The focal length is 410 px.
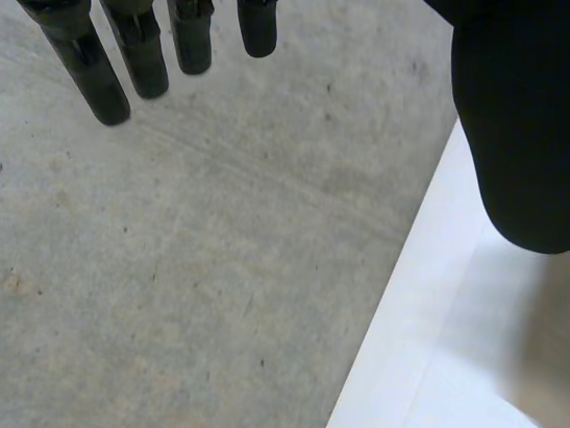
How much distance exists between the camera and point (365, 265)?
509 mm

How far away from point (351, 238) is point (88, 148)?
0.34m

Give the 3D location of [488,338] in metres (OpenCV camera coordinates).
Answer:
(0.132, 0.081, 0.269)

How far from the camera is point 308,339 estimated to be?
19.49 inches

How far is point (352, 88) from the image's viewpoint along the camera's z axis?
52.9 cm

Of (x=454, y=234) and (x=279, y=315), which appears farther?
(x=279, y=315)

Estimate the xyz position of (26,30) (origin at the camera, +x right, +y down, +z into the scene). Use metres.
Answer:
(-0.327, -0.232, 0.500)

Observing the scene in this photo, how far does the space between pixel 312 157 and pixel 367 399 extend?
28.2 cm

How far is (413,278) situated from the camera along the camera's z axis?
1.430ft

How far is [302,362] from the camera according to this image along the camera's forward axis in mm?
492

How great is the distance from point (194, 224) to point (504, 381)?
36.0cm

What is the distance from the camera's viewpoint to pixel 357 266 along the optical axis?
0.51 m

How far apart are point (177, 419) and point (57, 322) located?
18.2 cm

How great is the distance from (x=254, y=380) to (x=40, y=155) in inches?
14.86

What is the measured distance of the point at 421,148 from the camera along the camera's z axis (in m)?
0.53

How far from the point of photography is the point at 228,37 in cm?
52.2

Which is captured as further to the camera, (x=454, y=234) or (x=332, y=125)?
(x=332, y=125)

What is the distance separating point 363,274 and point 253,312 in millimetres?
142

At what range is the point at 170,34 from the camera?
0.51 m

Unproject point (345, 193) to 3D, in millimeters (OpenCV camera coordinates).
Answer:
(75, -26, 516)

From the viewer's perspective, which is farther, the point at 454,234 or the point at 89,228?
the point at 89,228
